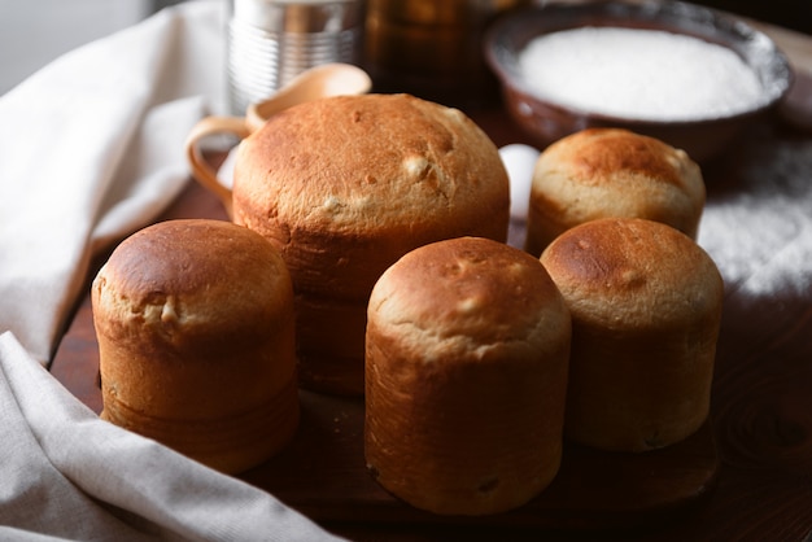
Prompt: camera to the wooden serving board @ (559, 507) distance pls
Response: about 0.638 m

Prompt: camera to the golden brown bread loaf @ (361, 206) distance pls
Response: about 0.657 m

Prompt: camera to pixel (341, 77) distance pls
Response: about 0.833 m

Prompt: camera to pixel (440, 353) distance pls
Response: about 0.599 m

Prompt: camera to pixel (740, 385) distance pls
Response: about 0.729 m

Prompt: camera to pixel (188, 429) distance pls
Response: about 0.632 m

